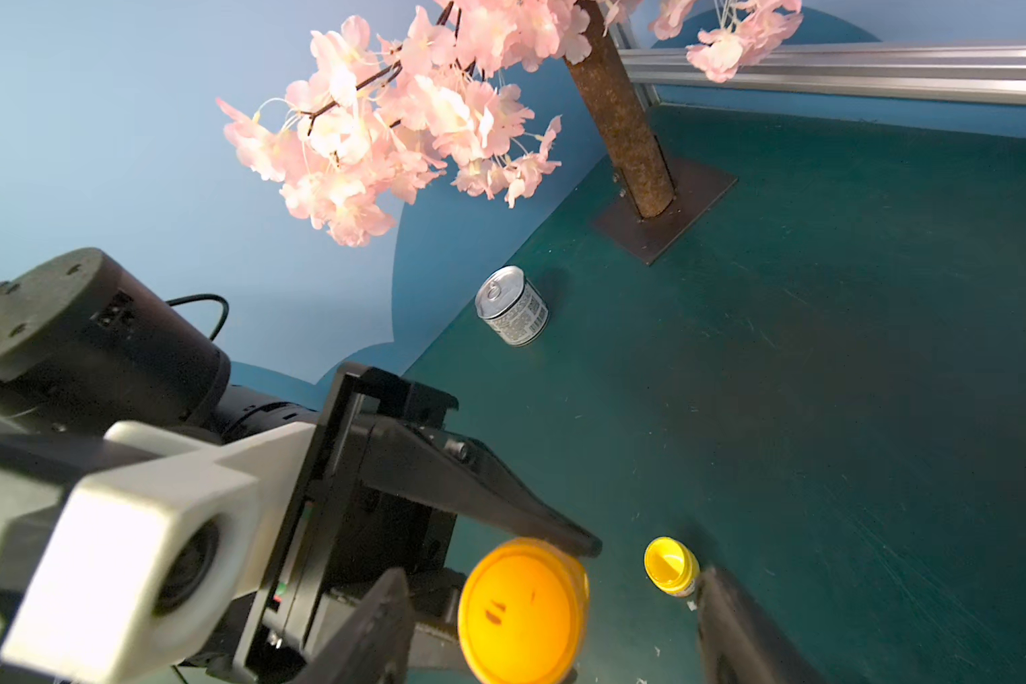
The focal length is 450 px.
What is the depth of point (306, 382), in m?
0.695
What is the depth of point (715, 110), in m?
0.643
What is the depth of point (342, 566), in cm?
15.7
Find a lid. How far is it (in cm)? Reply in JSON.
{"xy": [501, 290], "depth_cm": 57.8}
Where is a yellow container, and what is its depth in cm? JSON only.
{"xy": [672, 565], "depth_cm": 33.7}
